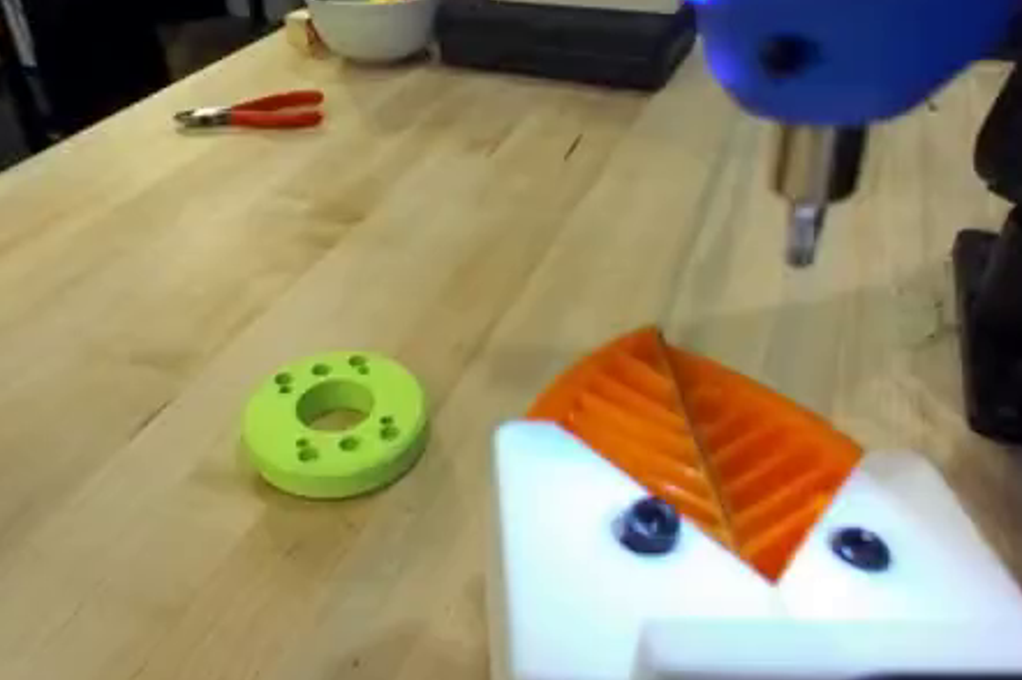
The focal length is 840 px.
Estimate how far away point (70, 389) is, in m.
0.457
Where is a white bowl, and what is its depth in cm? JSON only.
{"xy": [366, 31], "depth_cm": 83.3}
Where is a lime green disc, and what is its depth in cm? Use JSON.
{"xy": [336, 410], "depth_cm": 42.6}
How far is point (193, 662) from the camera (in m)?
0.319
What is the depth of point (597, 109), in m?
0.755
